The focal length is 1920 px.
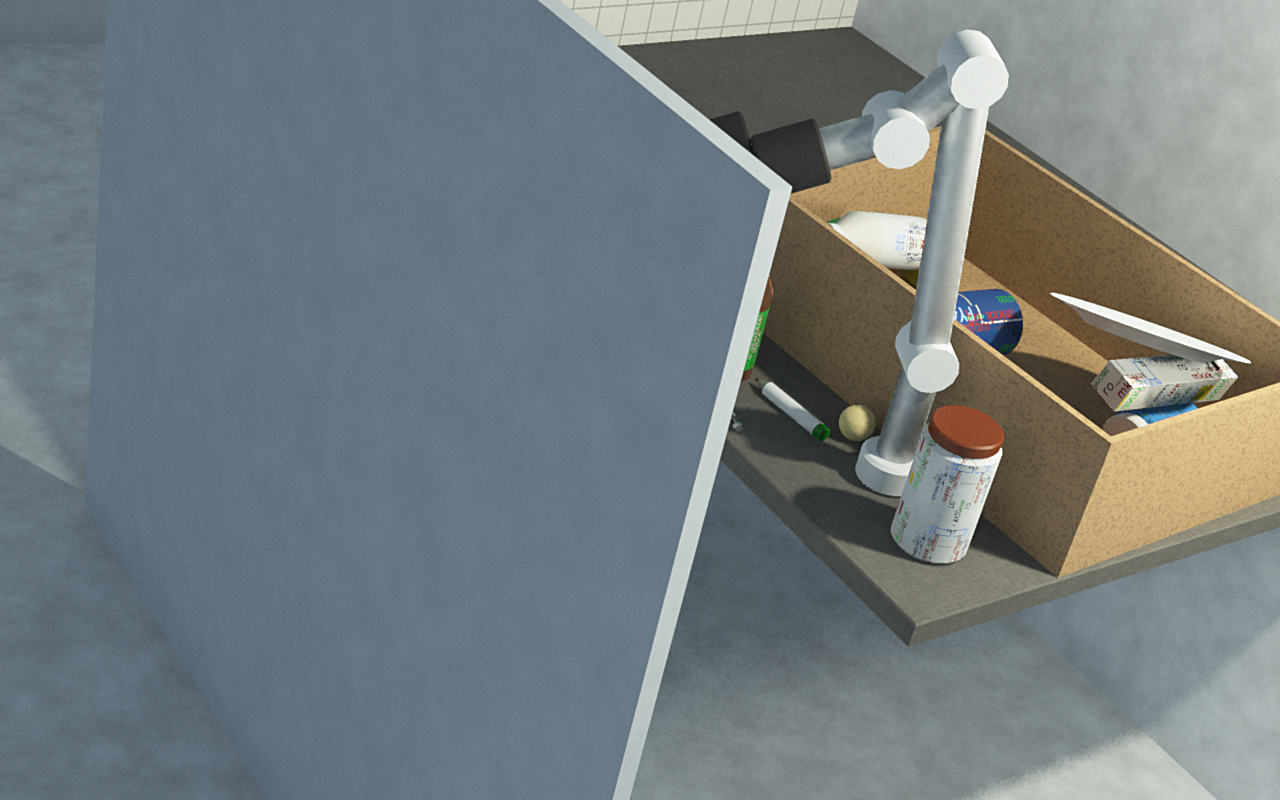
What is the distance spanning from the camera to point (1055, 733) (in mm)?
2829

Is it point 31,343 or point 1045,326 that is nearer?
point 1045,326

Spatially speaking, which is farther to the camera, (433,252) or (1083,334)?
(1083,334)

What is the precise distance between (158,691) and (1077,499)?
127.7 cm

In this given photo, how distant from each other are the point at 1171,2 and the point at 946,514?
3.426ft

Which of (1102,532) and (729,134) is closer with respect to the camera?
(729,134)

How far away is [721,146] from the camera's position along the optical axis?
4.662ft

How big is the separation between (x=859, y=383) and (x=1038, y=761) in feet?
2.920

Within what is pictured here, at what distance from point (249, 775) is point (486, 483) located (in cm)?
84.2

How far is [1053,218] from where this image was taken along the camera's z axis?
93.81 inches

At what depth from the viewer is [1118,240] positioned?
2309 mm

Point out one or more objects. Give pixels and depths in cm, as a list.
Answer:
- ball (857, 422): 207.7 cm
- marker (794, 410): 210.6 cm

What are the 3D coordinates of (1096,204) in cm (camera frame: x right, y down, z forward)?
(55.4, -23.7, 233.0)

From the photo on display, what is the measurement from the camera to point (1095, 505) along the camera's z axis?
6.311 feet

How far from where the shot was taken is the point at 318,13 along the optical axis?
1926 millimetres

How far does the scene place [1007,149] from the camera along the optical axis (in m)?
2.420

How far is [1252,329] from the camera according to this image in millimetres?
2182

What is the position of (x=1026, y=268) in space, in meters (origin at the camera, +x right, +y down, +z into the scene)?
(0.490, -0.167, 2.434)
